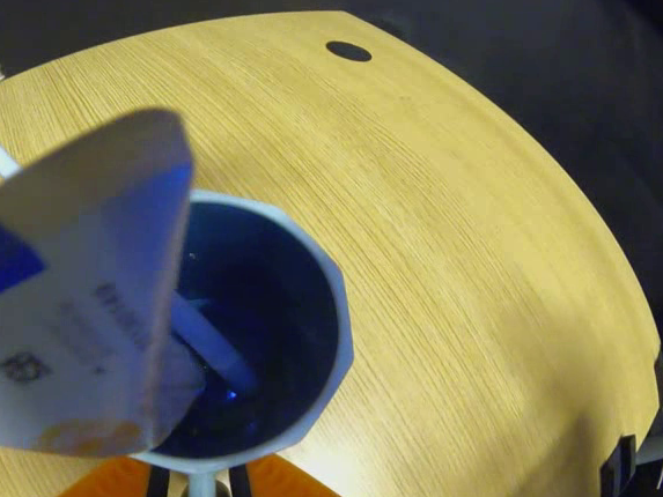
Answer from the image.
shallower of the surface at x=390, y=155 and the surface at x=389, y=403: the surface at x=389, y=403
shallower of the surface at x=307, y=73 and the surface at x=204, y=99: the surface at x=204, y=99
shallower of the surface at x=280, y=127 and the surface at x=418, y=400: the surface at x=418, y=400
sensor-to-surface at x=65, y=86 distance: 25.2cm
